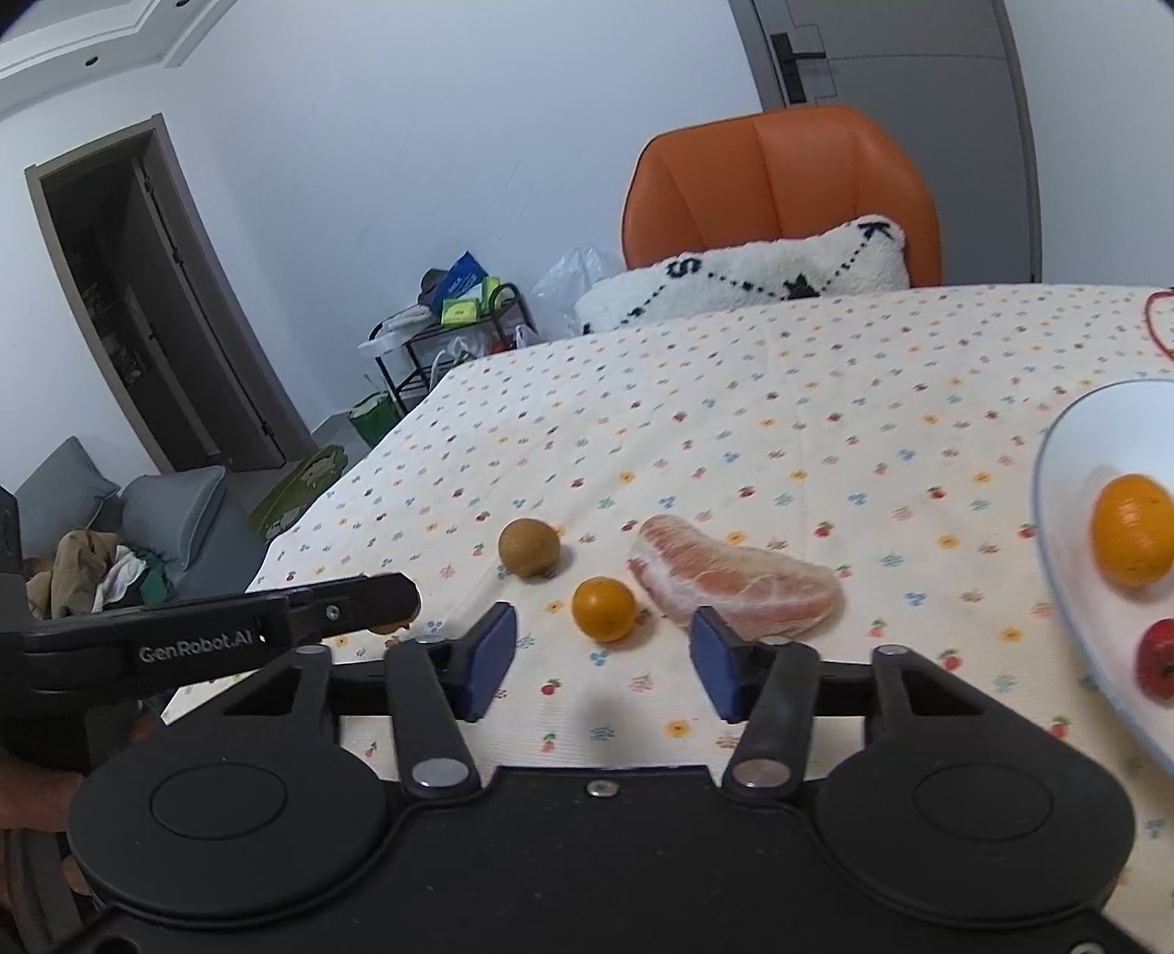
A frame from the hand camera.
Left/right direction to push the pomelo segment at (734, 580) to the brown fruit at (529, 547): left.
The move from the white bowl at (1065, 470) to the brown fruit at (529, 547) in camera left/right, up/down and forward/back is 20.1 centimetres to the left, 3.3 centimetres down and 9.1 centimetres forward.
